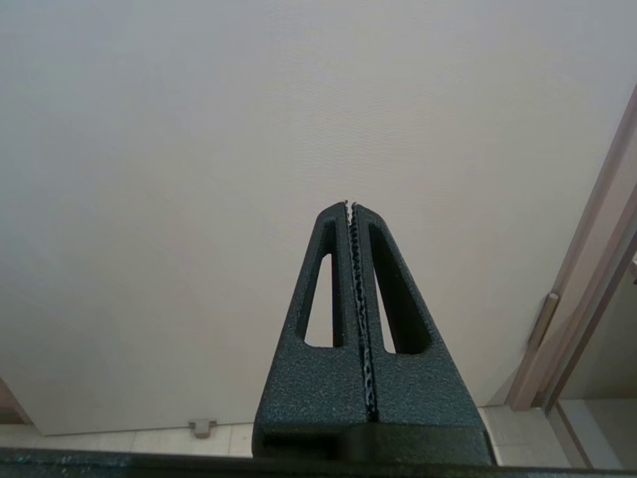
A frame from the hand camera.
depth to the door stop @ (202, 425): 809 mm
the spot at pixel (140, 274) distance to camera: 596 mm
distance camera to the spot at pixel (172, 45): 426 mm
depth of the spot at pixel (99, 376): 728 mm
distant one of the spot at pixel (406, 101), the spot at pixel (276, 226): the spot at pixel (276, 226)
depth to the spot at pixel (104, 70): 434 mm
